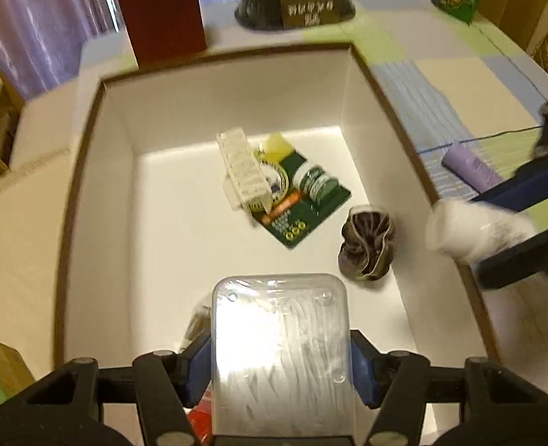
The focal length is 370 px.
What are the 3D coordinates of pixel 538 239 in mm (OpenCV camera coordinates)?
(95, 4, 105)

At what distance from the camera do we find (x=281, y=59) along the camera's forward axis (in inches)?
12.68

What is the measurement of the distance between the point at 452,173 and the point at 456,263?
0.21 m

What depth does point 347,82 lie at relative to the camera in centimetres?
34.8

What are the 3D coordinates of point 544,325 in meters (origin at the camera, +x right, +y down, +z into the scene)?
(0.264, 0.095, 0.273)

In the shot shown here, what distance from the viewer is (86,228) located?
0.24m

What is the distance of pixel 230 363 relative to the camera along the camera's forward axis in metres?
0.12

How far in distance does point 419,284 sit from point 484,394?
0.20m

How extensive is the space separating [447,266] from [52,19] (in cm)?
159.8

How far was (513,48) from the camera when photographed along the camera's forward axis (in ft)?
1.76

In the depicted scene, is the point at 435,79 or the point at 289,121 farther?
the point at 435,79

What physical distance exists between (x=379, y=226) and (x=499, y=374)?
0.680 feet

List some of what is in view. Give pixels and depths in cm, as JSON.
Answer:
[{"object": "dark red carton", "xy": [161, 14], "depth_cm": 42.3}, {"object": "green blister card", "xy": [301, 195], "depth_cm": 35.6}, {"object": "white pill organiser", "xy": [242, 170], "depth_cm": 32.2}, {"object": "bottle", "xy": [473, 229], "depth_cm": 12.5}, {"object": "purple tube", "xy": [470, 168], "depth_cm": 35.0}, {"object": "large white-lined cardboard box", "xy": [111, 170], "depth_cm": 31.0}]

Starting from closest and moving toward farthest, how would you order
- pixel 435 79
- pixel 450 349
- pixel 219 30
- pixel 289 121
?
pixel 450 349, pixel 289 121, pixel 435 79, pixel 219 30

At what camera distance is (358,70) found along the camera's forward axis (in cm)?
31.0

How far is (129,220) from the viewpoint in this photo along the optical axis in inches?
13.50

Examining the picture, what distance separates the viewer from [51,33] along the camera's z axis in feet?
3.76

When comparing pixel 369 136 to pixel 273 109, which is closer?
pixel 369 136
